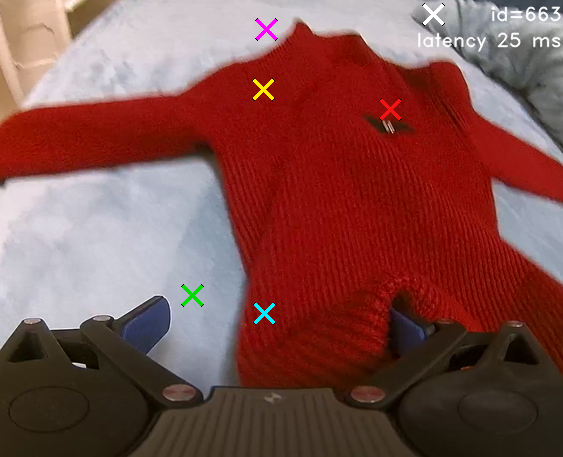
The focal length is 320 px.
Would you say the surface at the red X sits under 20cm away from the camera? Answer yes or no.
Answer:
No
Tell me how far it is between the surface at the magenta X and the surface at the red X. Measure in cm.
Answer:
30.8
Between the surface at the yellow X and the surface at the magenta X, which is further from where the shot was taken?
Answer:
surface at the magenta X
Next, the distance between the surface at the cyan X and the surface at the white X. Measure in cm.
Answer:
91.8
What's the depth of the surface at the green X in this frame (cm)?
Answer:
22.2
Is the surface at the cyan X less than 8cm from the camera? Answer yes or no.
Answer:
No
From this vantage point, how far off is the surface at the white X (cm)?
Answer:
66.9
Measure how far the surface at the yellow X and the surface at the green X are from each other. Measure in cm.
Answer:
22.9
